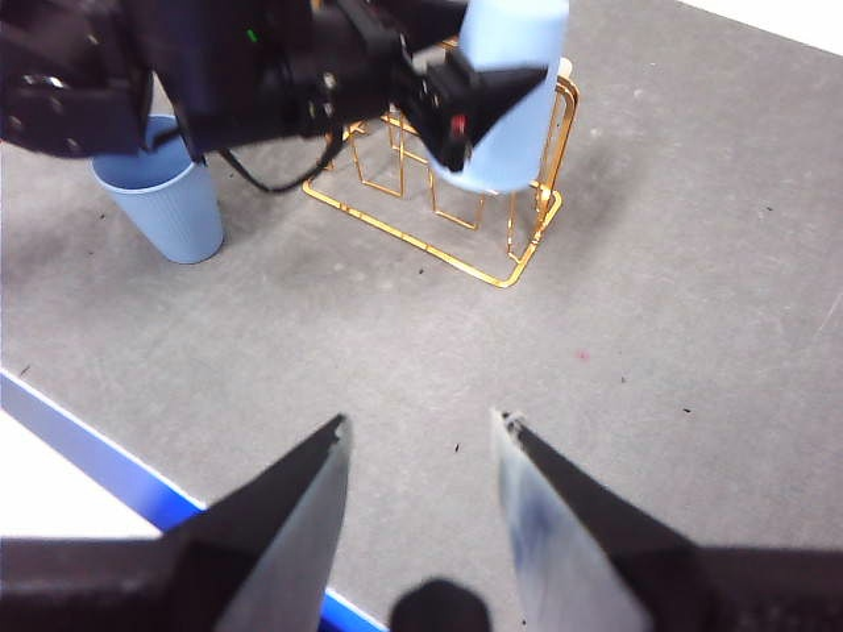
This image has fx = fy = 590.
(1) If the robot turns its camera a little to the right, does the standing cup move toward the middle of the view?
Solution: no
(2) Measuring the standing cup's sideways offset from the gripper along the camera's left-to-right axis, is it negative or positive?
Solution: negative
